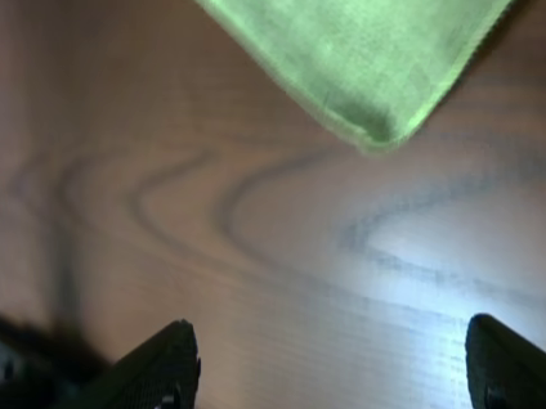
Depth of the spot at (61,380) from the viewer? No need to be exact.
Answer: That's 0.42 metres.
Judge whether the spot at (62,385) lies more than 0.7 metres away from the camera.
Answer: no
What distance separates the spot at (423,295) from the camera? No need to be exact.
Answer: Depth: 0.19 metres.
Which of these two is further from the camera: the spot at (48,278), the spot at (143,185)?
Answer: The spot at (48,278) is the farther one.
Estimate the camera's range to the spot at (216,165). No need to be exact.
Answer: 0.27 metres or so.
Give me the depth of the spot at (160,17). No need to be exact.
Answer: I'd estimate 0.28 metres.
